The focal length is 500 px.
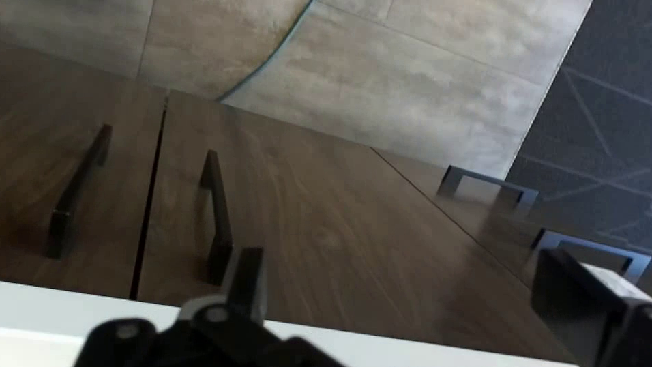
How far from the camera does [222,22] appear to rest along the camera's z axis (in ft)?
3.334

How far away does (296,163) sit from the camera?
0.746 meters

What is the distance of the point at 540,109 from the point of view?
4.200 ft

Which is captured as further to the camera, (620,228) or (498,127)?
(620,228)

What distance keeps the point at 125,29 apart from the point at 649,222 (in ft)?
4.936

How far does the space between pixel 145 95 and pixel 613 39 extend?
3.607ft

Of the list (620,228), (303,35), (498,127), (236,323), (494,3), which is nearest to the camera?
(236,323)

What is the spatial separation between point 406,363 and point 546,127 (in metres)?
1.141

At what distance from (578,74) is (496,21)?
274mm

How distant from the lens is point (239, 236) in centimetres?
43.9

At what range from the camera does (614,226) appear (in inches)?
58.53

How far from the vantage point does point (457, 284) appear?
0.517 meters

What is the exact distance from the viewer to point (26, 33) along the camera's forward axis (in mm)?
931

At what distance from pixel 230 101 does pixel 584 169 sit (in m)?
0.958

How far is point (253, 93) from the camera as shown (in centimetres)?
108.2

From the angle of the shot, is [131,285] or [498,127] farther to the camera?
[498,127]

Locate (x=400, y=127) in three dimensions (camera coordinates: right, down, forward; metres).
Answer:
(0.175, -0.130, 1.200)

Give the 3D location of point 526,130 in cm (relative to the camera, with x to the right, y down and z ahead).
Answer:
(50.4, -13.2, 129.3)

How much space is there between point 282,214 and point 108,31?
665 millimetres

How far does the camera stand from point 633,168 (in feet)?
4.665

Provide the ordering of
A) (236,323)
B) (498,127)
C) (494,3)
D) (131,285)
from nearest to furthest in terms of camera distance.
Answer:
(236,323) < (131,285) < (494,3) < (498,127)

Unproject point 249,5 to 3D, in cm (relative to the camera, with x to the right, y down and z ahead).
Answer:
(-15.5, -35.7, 101.9)

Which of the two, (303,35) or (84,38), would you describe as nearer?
(84,38)
